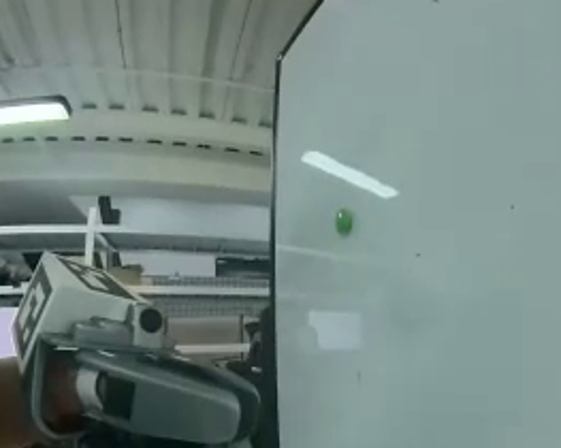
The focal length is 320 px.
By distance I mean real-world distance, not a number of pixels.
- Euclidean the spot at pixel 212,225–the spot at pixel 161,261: 0.7 m
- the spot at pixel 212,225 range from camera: 3.9 m
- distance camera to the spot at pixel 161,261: 3.6 m
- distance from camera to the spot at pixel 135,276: 2.4 m
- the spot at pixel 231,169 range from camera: 3.3 m
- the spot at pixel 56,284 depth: 0.2 m
